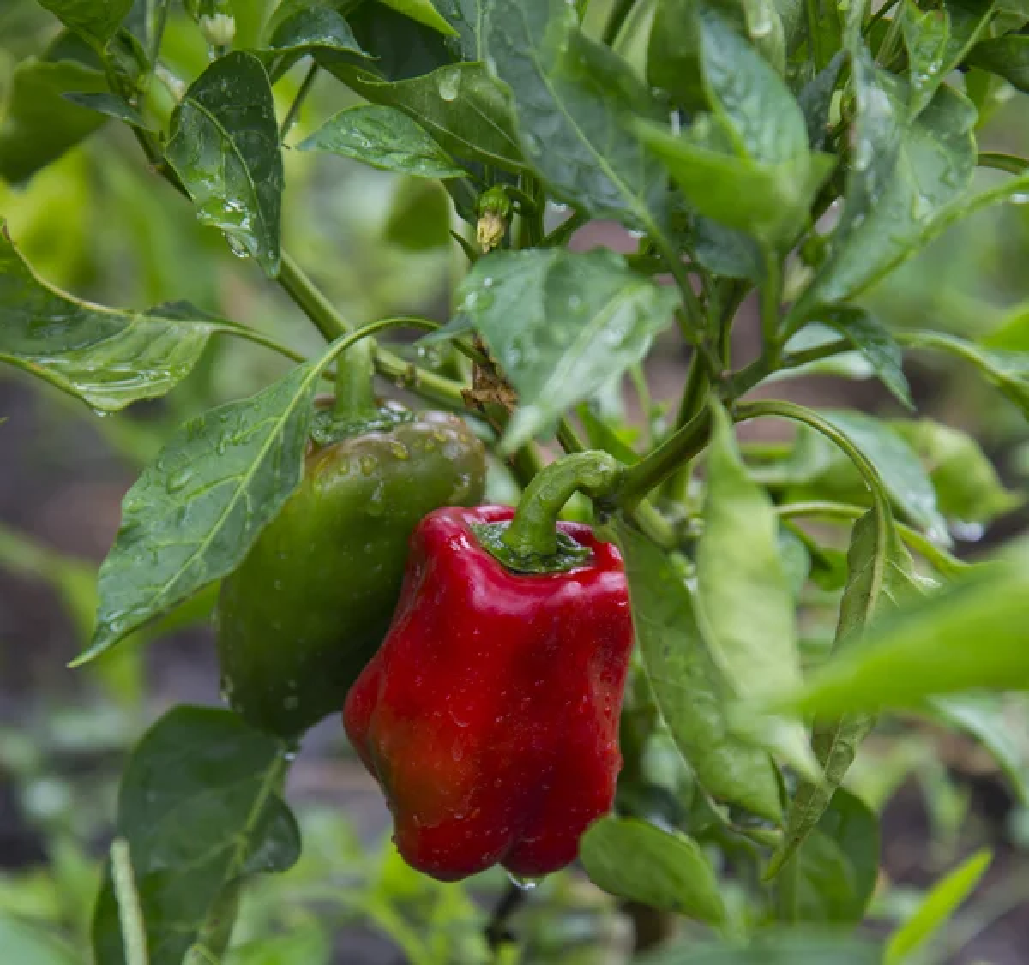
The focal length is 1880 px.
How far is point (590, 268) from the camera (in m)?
0.43
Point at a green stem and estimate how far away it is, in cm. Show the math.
Pixel: (902, 528)
Endpoints: (777, 506), (971, 566)
Apparent span = √((971 − 777)² + (566 − 506)²) = 203 px
Real span ≈ 6.1 cm
Depth = focal length × real span / apparent span = 1880 × 6.1 / 203 = 56.5 cm
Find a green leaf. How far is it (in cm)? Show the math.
Pixel: (748, 593)
Endpoints: (717, 412), (803, 772)
Apparent span = √((803 − 717)² + (772 − 412)²) = 370 px
Real span ≈ 7.8 cm
Depth = focal length × real span / apparent span = 1880 × 7.8 / 370 = 39.6 cm
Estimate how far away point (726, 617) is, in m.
0.39
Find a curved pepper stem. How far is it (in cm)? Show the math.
Pixel: (544, 509)
Endpoints: (510, 568), (602, 453)
Apparent span = √((602 − 510)² + (568 − 453)²) = 147 px
Real span ≈ 4.0 cm
Depth = focal length × real span / apparent span = 1880 × 4.0 / 147 = 51.2 cm
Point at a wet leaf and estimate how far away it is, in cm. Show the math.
Pixel: (856, 616)
Endpoints: (774, 873), (890, 520)
Apparent span = √((890 − 774)² + (873 − 520)²) = 372 px
Real span ≈ 9.5 cm
Depth = focal length × real span / apparent span = 1880 × 9.5 / 372 = 48.0 cm
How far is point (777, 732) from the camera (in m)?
0.39
